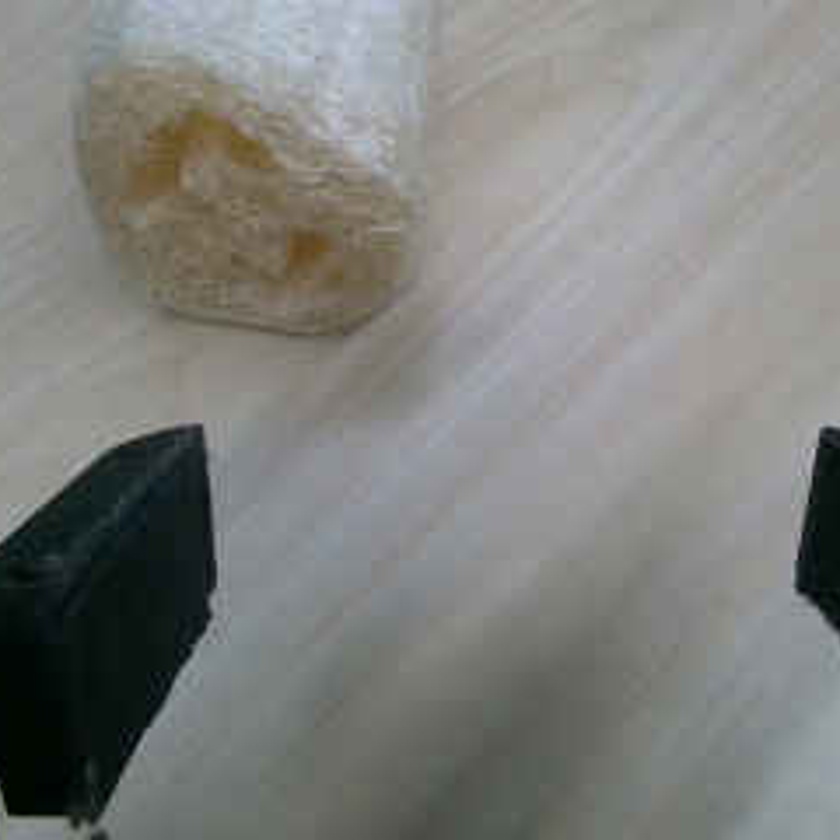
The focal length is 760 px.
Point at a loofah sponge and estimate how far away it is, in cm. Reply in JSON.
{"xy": [253, 99], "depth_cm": 11.1}
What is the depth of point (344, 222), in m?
0.128
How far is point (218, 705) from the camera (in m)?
0.131
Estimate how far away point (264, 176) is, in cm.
12.2
